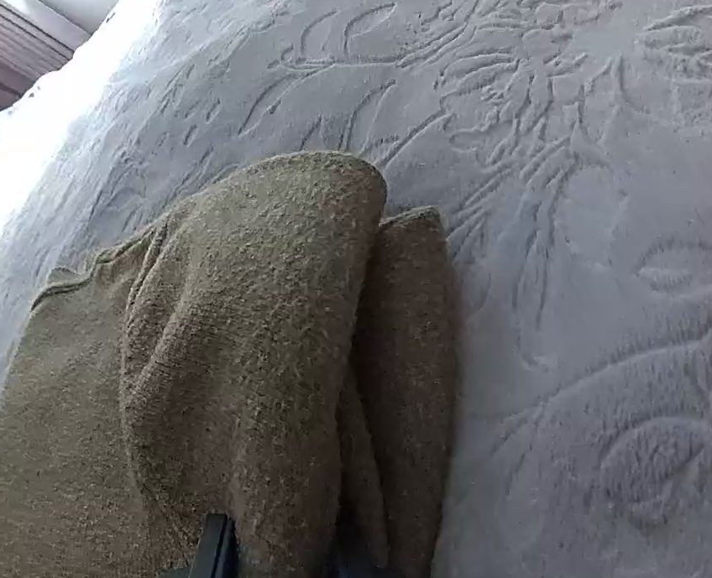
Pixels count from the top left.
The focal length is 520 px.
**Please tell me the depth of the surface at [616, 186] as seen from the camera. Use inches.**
4.4 inches

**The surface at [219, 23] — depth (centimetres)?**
39.7 centimetres

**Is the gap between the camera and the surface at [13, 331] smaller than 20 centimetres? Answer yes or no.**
no

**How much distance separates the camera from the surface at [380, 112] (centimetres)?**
19.8 centimetres

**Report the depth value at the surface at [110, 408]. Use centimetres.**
17.1 centimetres

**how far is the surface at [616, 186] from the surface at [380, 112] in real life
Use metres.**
0.110 metres

